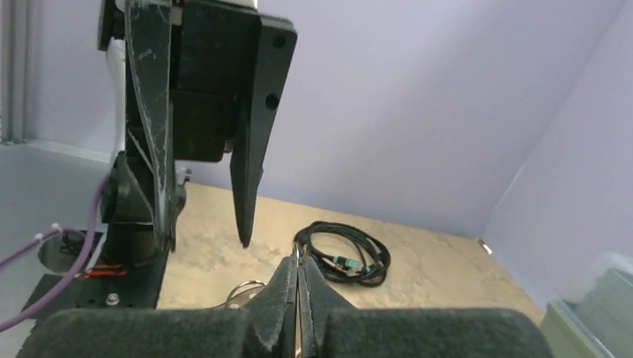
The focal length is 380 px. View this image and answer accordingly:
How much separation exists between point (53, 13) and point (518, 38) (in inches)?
33.69

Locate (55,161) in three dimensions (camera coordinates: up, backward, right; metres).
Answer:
(0.030, -0.642, -0.454)

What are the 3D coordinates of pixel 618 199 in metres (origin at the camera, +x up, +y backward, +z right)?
(-0.037, -0.701, 0.543)

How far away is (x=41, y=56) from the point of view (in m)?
0.629

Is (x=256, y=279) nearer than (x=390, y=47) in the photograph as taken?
Yes

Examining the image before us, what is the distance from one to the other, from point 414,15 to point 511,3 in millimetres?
199

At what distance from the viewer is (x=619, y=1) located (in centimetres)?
78.8

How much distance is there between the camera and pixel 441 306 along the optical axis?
0.659 meters

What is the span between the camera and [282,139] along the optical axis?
0.770 m

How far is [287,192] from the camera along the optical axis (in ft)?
2.703

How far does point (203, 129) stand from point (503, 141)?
32.19 inches

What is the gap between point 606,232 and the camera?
0.704 m

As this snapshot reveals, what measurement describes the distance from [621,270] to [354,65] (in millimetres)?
519

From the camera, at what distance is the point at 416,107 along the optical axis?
801mm

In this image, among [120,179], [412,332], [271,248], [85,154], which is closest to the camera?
[412,332]

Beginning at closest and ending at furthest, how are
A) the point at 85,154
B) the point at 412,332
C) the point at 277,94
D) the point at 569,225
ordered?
the point at 412,332 → the point at 277,94 → the point at 85,154 → the point at 569,225

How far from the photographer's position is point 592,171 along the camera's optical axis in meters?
0.756

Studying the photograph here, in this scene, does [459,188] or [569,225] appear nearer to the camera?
[569,225]

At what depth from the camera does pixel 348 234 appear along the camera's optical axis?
29.40 inches

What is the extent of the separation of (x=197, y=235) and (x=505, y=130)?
2.298 feet

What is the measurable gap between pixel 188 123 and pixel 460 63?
68.6 centimetres

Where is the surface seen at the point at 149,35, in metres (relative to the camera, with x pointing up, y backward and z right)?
(0.071, -0.185, -0.083)

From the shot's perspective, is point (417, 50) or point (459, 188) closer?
point (417, 50)
